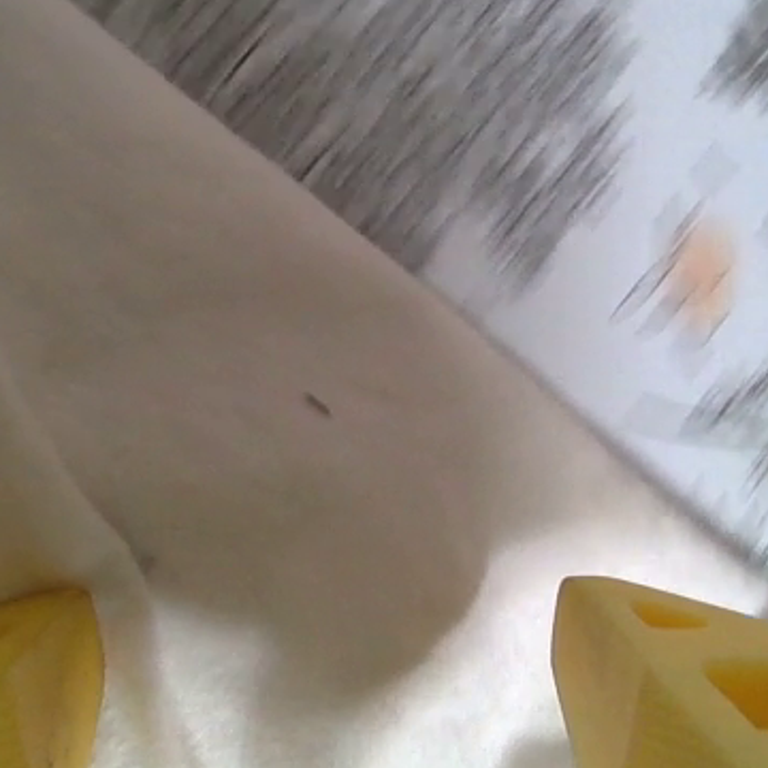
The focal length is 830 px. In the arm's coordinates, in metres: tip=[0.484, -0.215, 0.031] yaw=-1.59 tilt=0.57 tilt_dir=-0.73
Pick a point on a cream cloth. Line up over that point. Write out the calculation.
Cream cloth: pixel (45, 333)
Going straight down, the gripper lands at: (289, 585)
Error right in the image ≈ -0.029 m
Error up in the image ≈ 0.032 m
Image right, in the arm's axes = (cos(yaw), sin(yaw)) = (cos(-1.59), sin(-1.59)) = (-0.019, -1.000)
Image up, in the arm's axes = (-sin(yaw), cos(yaw)) = (1.000, -0.019)
Move = error right × image right + error up × image up = -0.029 × (-0.019, -1.000) + 0.032 × (1.000, -0.019) = (0.033, 0.028) m
Target = tip + move = (0.484, -0.215) + (0.033, 0.028) = (0.517, -0.187) m
Distance to move = √(0.033² + 0.028²) = 0.043 m
Lined up to begin with (within 0.02 m)? 0.043 ≥ 0.02, so no
